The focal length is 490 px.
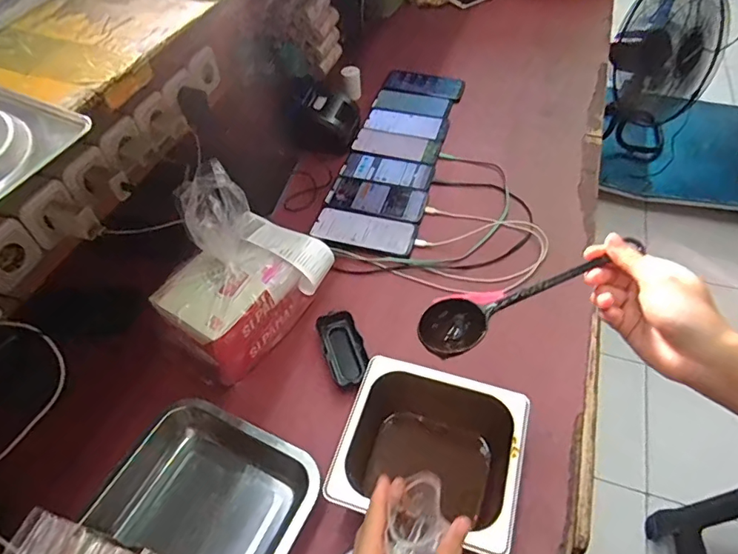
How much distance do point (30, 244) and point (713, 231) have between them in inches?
81.47

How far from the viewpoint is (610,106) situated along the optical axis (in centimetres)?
200.3

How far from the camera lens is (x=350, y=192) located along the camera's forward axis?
870 millimetres

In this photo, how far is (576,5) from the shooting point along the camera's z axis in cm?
124.3

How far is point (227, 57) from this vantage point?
1002 mm

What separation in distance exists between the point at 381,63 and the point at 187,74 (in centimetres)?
47.1

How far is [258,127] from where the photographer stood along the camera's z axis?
0.910 m

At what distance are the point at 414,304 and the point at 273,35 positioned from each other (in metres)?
0.689

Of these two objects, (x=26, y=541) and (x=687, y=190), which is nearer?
(x=26, y=541)

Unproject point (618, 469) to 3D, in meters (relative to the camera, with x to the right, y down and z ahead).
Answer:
(0.648, 0.502, 1.285)

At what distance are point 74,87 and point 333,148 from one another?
0.636m

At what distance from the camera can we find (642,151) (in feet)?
6.321

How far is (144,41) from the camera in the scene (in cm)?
35.4

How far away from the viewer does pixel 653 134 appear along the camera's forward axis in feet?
6.251

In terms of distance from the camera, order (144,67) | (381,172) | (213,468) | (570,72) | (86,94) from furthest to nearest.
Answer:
1. (570,72)
2. (381,172)
3. (213,468)
4. (144,67)
5. (86,94)

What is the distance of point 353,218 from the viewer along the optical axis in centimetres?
82.2

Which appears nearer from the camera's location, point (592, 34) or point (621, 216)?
point (592, 34)

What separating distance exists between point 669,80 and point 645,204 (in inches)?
17.87

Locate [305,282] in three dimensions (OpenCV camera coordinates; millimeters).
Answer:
(-80, 7, 621)

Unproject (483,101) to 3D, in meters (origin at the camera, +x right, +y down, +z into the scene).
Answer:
(0.245, -0.377, 1.061)

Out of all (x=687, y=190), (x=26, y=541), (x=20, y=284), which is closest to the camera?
(x=26, y=541)

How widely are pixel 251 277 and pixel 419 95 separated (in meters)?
0.645

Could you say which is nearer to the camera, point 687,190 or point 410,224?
point 410,224
